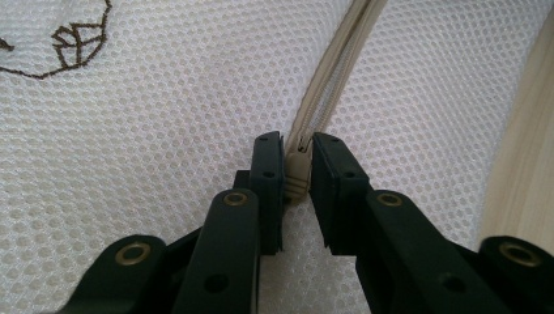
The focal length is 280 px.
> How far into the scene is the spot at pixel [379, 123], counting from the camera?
12.6 centimeters.
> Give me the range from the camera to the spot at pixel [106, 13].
Approximately 11.7 centimeters.
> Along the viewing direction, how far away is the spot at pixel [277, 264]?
10.3 centimeters from the camera.
